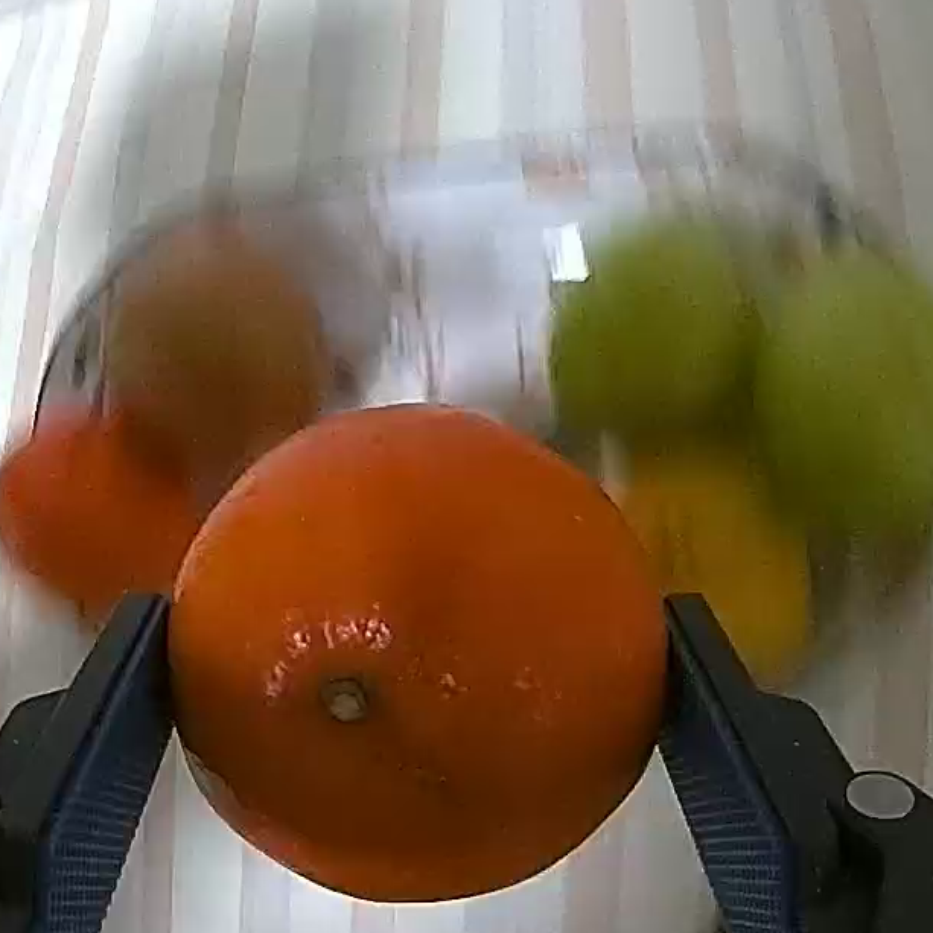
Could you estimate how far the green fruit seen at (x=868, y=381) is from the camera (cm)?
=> The depth is 17.2 cm.
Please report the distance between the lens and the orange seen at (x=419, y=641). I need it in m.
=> Close to 0.092 m.
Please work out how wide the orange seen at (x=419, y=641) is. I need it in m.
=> Best guess: 0.055 m.
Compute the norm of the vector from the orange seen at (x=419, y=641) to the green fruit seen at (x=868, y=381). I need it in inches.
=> About 4.9 in apart.
